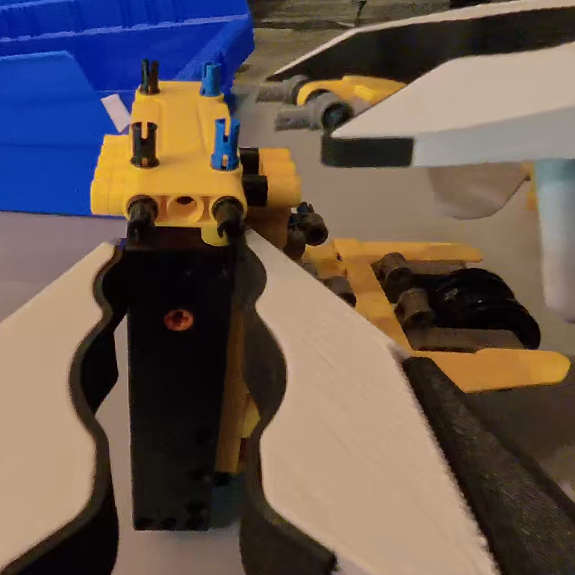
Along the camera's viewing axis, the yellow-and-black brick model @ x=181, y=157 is 0.13 metres out.
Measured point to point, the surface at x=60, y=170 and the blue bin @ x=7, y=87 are 0.05 metres apart.
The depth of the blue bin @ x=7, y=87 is 0.29 metres.
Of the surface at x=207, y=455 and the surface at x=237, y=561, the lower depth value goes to the surface at x=207, y=455.
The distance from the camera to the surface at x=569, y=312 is 0.14 metres.
